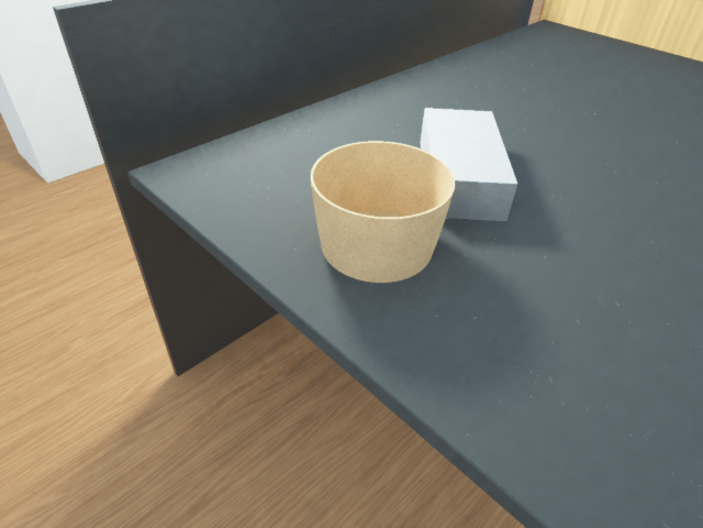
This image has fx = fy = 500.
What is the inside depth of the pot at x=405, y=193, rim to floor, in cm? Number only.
11.8
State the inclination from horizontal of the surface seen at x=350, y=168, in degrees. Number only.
84
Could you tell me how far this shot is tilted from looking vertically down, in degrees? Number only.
48
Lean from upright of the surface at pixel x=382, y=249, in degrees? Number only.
7
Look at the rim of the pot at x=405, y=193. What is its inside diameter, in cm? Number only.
19.3
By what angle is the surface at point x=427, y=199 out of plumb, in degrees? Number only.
7
